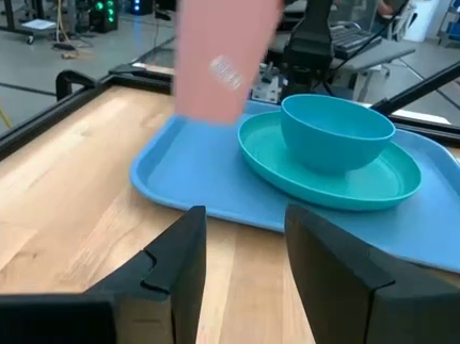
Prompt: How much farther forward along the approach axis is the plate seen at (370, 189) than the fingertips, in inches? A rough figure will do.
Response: 13 inches

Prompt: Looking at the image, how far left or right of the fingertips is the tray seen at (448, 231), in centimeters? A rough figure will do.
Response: right: 27 centimeters

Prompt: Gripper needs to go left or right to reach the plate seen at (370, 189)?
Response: right

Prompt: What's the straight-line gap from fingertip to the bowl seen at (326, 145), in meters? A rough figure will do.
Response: 0.35 meters

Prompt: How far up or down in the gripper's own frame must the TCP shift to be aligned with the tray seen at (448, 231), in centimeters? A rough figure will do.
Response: down: 17 centimeters

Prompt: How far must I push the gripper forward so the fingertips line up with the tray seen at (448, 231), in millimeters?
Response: 257 millimeters

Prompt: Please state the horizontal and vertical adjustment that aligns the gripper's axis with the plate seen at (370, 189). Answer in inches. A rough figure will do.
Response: right: 8 inches, then down: 6 inches

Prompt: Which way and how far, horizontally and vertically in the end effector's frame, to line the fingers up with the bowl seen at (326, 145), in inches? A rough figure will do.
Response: right: 5 inches, then down: 3 inches

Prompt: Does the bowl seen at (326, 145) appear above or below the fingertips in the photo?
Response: above

